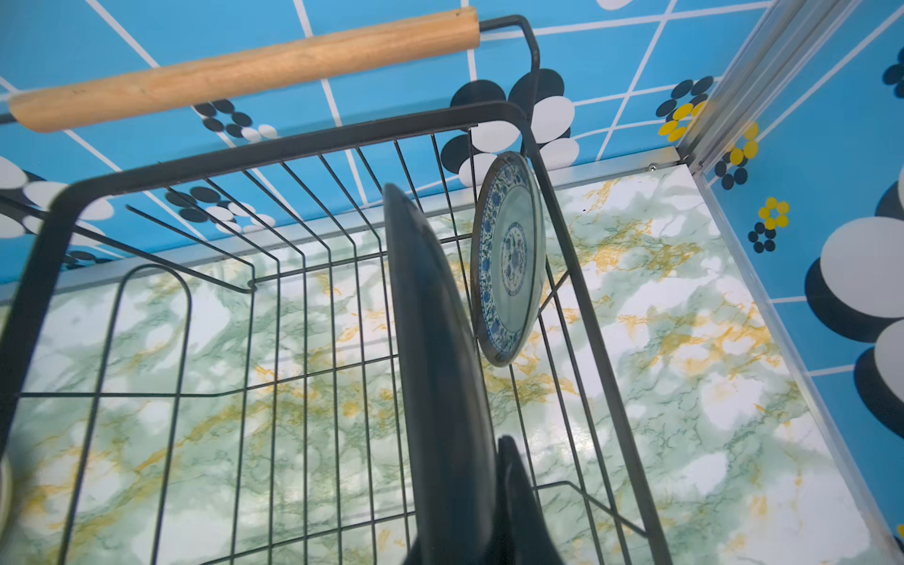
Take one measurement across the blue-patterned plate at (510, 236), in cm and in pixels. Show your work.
Actual span ~ 14.1 cm
Edges: (508, 152), (508, 364)
Span in the image = 364 - 152 = 212 px
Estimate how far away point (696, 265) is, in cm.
32.8
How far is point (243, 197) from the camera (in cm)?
35.3
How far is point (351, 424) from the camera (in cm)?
28.8
